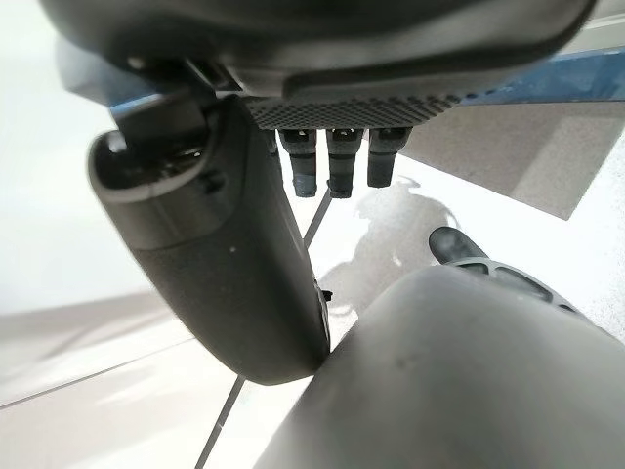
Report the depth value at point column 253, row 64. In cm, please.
About 5.3 cm
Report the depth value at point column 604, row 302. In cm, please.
About 51.9 cm
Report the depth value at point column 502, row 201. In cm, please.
About 58.4 cm
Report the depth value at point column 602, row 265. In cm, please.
About 52.1 cm
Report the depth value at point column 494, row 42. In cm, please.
About 4.8 cm
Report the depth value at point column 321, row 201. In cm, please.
About 60.5 cm
